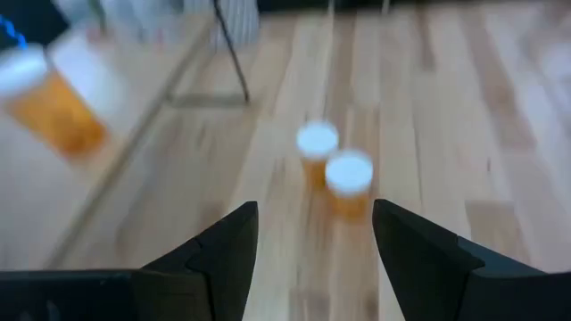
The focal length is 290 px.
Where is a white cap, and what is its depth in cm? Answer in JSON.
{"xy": [350, 165], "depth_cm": 27.8}
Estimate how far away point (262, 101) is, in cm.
46.1
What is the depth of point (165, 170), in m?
0.402
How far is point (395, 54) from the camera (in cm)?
48.4
